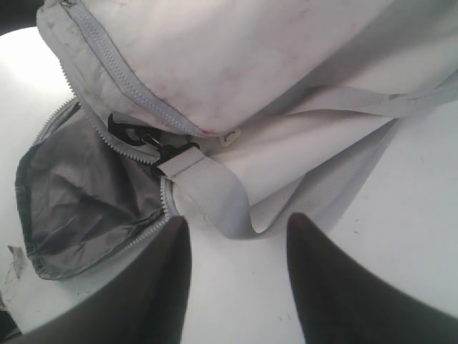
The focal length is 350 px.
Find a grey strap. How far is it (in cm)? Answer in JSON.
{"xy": [215, 189], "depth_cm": 26.0}
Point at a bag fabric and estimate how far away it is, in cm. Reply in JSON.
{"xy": [245, 93], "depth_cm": 28.2}
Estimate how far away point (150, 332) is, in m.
0.071
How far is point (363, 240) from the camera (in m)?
0.275
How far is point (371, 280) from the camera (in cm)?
7.7
